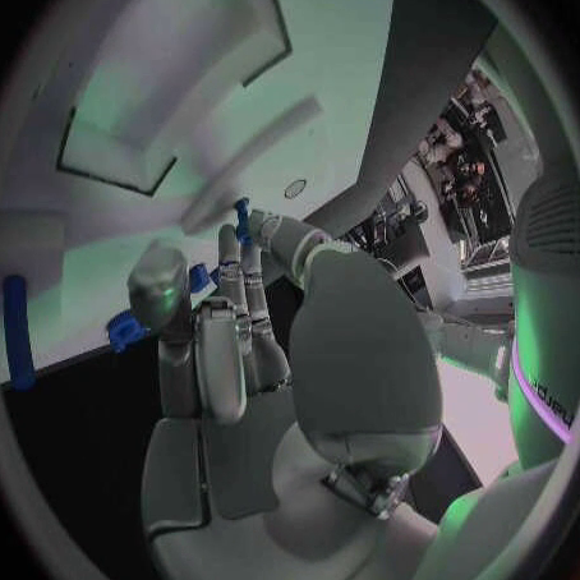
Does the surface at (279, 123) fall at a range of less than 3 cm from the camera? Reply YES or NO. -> NO
